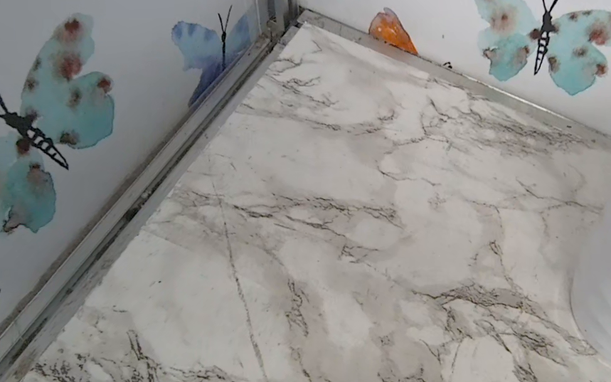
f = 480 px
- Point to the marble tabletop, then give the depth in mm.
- (332, 249), 379 mm
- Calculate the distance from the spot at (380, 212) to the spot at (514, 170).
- 135 mm.
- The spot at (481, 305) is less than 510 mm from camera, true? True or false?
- True.
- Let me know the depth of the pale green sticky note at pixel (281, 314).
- I'd need a view that shows the pale green sticky note, and this one doesn't.
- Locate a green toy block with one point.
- The camera can't see the green toy block from here.
